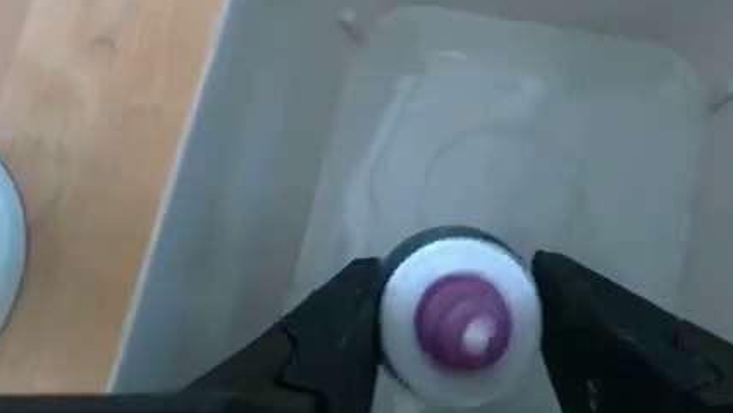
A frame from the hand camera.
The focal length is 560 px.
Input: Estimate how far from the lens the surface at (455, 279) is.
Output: That's 9.1 cm.
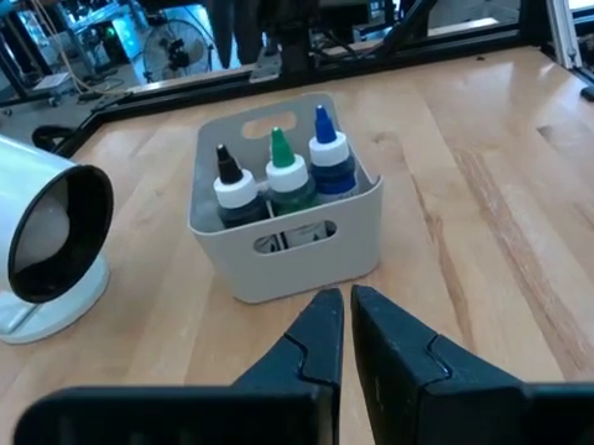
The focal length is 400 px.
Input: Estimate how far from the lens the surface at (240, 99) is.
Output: That's 67.3 cm.
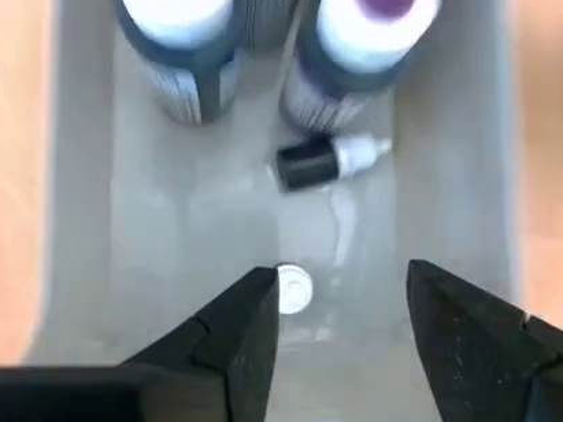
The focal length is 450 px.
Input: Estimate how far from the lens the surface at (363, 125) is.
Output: That's 20.4 cm.
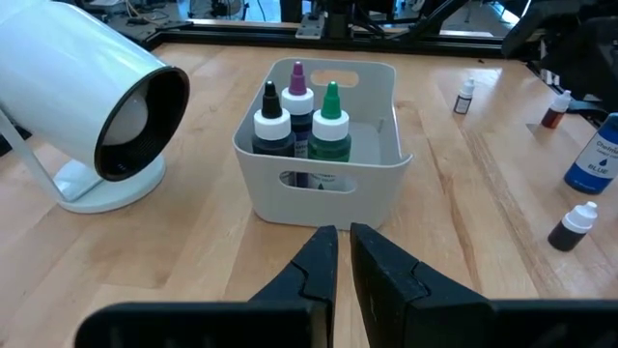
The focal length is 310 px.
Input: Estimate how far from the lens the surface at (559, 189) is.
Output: That's 31.0 cm.
